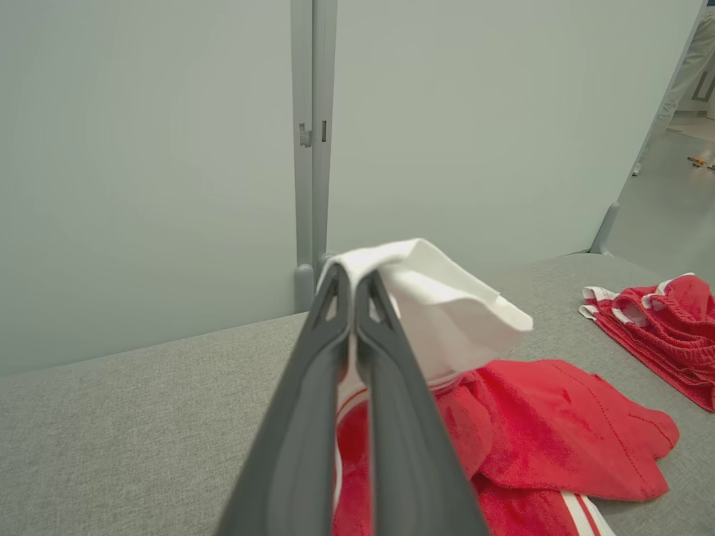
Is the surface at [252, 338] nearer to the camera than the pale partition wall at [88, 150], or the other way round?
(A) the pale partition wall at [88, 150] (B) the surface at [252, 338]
B
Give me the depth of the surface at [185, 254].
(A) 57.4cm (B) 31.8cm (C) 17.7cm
A
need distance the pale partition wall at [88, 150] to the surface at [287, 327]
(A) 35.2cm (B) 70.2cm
A
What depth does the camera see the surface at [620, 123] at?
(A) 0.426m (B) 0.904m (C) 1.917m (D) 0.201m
B
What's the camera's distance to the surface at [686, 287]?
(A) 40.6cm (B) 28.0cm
A
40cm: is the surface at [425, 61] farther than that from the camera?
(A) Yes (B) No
A
